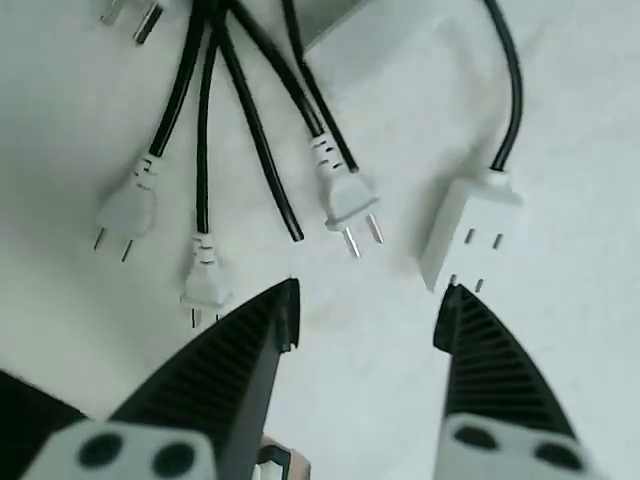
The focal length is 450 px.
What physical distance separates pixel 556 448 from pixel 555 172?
14.4 centimetres

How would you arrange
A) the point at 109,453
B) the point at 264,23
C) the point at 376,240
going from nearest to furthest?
the point at 109,453, the point at 264,23, the point at 376,240

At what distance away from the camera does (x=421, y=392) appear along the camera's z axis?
0.24m

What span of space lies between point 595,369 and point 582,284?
0.177ft

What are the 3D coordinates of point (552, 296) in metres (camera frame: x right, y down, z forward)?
(0.106, 0.027, 0.215)

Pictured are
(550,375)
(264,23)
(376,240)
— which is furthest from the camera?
(550,375)

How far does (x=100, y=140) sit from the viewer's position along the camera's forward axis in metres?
0.18

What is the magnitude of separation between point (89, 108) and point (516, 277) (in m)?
0.20

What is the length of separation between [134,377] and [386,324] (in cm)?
13.6

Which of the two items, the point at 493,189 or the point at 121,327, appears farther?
the point at 121,327

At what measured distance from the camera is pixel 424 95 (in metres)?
0.18

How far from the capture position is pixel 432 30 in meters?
0.17

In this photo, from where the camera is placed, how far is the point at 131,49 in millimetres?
170

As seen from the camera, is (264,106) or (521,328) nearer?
(264,106)

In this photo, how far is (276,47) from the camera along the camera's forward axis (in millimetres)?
169

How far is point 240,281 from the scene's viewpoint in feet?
0.70

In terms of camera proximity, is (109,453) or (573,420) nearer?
(109,453)

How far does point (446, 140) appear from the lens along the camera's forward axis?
0.18m

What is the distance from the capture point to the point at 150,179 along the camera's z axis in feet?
0.62

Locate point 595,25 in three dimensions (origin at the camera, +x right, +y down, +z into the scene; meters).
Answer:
(0.098, -0.079, 0.166)

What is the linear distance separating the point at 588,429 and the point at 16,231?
1.015 ft

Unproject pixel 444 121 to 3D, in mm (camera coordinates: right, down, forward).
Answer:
(46, -48, 181)

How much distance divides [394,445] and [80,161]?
21.7 cm
